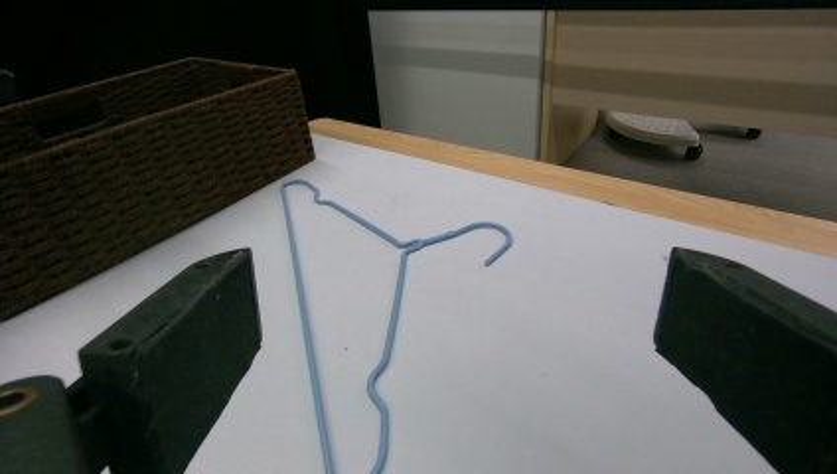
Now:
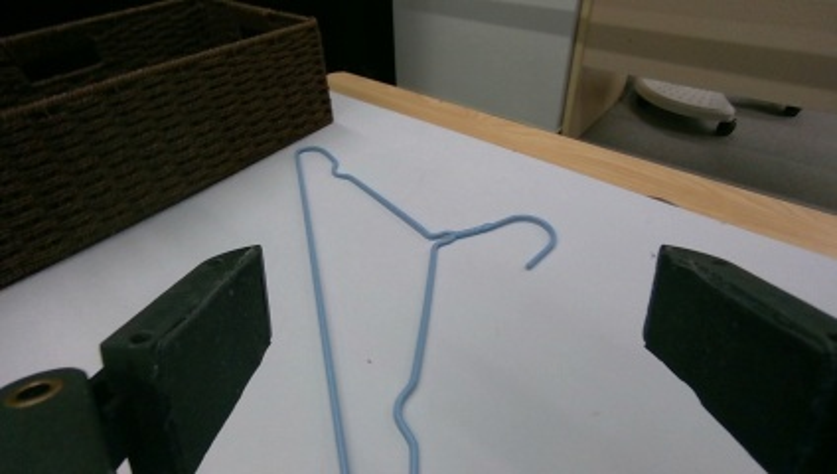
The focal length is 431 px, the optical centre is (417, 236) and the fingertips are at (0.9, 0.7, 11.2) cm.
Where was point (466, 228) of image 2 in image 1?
[432, 236]
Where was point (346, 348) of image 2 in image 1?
[326, 340]
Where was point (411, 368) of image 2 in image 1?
[383, 351]
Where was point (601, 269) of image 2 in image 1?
[551, 261]
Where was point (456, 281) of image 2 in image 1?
[424, 279]
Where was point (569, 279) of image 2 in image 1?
[523, 271]
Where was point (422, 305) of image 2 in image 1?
[393, 300]
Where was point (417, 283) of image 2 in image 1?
[389, 283]
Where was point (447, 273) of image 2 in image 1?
[415, 274]
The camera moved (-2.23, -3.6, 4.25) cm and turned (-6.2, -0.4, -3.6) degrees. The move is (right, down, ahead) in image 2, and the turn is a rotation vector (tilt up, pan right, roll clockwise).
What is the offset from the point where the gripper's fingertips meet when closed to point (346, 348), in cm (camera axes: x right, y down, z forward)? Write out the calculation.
Match in image 1: (326, 340)
Lens distortion: small
Corrected for the turn = (326, 340) rotated by (6.2, 0.4, 3.6) degrees = (326, 286)
Parallax in y = 286 - 348 = -62 px
Pixels from centre = 286 - 236 = 50 px
Depth = (focal length × move down - pixels from centre × move ahead) / parallax = (431 × (-3.6) - 50 × 4.25) / (-62) = (-1551.6 - 212.5) / (-62) = -1764.1 / (-62) = 28.5 cm
Right of the camera = (x - centre x) × depth / focal length = (346 - 417) × 28.5 / 431 = -4.7 cm
Down from the camera = (y - centre y) × depth / focal length = (348 - 236) × 28.5 / 431 = 7.4 cm
From the fingertips = (right, down, depth) - fingertips = (-4.7, 7.4, 28.5) - (0.9, 0.7, 11.2) = (-5.6, 6.7, 17.3) cm
If I closed now, would that point be between the fingertips? no
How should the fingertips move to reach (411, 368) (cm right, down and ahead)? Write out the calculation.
Match in image 1: (383, 351)
Lens distortion: small
Corrected for the turn = (383, 351) rotated by (6.2, 0.4, 3.6) degrees = (381, 300)
Parallax in y = 300 - 368 = -68 px
Pixels from centre = 300 - 236 = 64 px
Depth = (focal length × move down - pixels from centre × move ahead) / parallax = (431 × (-3.6) - 64 × 4.25) / (-68) = (-1551.6 - 272) / (-68) = -1823.6 / (-68) = 26.8 cm
Right of the camera = (x - centre x) × depth / focal length = (411 - 417) × 26.8 / 431 = -0.4 cm
Down from the camera = (y - centre y) × depth / focal length = (368 - 236) × 26.8 / 431 = 8.2 cm
From the fingertips = (right, down, depth) - fingertips = (-0.4, 8.2, 26.8) - (0.9, 0.7, 11.2) = (-1.3, 7.5, 15.6) cm
If I closed now, would that point be between the fingertips? no
